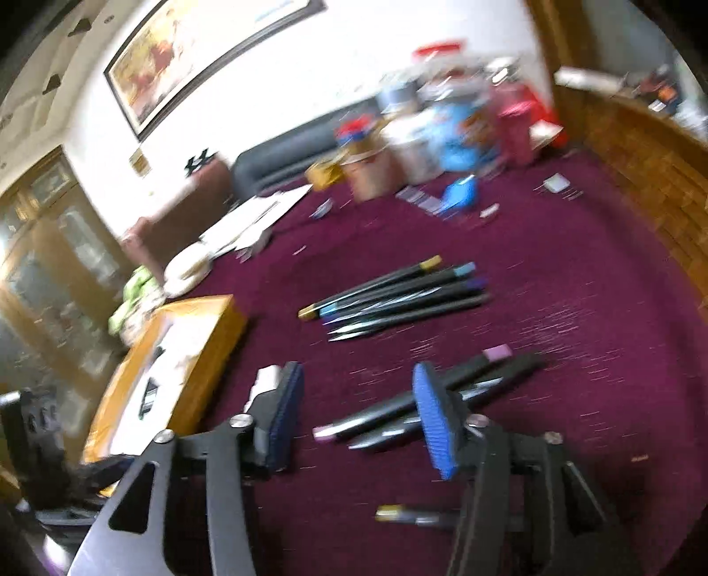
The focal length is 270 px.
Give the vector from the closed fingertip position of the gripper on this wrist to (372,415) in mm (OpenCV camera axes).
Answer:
(11, 46, 52)

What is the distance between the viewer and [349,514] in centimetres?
14.5

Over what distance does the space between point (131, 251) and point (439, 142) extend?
153.0 cm

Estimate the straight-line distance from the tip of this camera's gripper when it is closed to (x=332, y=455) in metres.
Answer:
0.099

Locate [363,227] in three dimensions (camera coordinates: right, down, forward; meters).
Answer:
(0.012, -0.105, 0.386)

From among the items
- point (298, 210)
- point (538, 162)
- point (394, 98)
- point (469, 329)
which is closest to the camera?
point (469, 329)

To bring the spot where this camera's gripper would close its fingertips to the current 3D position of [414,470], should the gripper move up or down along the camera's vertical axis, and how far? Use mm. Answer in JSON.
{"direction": "down", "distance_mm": 78}

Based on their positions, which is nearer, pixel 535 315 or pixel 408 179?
pixel 535 315

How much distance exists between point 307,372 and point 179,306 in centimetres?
28.3

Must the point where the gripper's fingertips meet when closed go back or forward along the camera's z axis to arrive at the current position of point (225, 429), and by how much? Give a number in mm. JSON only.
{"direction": "back", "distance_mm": 61}

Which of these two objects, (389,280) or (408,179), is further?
(408,179)

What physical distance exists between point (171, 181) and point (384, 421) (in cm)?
259.1

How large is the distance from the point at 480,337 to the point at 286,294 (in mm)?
241

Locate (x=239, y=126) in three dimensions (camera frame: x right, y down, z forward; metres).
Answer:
(-0.819, -1.213, 1.501)

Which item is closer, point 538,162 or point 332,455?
point 332,455

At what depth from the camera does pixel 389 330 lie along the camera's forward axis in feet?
0.806

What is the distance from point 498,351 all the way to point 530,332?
0.038m

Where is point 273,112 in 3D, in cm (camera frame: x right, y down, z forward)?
(-53.9, -122.7, 142.0)

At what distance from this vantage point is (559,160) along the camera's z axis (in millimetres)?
312

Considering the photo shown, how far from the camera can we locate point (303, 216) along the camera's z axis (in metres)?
0.500

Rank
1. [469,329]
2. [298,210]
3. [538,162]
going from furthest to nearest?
[298,210], [538,162], [469,329]

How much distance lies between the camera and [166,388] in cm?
30.3

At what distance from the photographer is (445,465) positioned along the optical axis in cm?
6.6

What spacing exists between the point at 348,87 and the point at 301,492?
1794 millimetres

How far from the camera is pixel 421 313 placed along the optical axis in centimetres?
23.7

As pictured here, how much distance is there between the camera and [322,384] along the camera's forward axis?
0.231 m

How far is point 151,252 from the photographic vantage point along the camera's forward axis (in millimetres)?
1118
